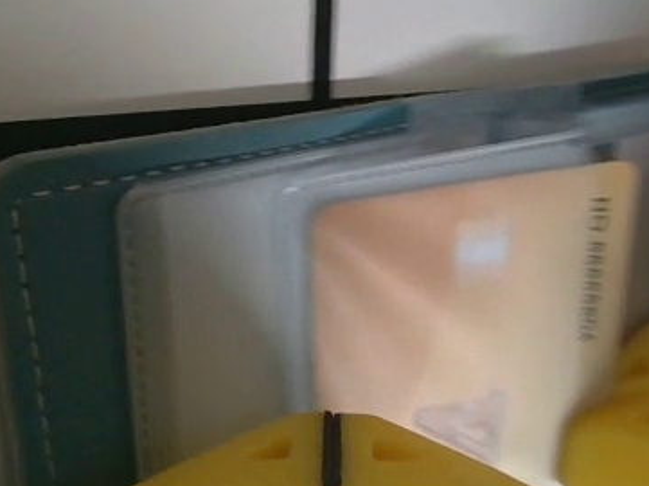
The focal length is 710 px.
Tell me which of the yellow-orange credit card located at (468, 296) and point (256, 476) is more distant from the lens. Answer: Of the yellow-orange credit card located at (468, 296) and point (256, 476), the more remote from the camera is the yellow-orange credit card located at (468, 296).
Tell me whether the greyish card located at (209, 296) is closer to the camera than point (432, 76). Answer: Yep
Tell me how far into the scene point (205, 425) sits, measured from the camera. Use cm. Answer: Point (205, 425) lies at roughly 9.3cm from the camera.
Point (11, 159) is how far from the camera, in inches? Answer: The camera sees point (11, 159) at a depth of 2.8in.
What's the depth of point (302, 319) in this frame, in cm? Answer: In this image, the depth of point (302, 319) is roughly 9.5cm.
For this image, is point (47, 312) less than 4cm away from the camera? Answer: Nope
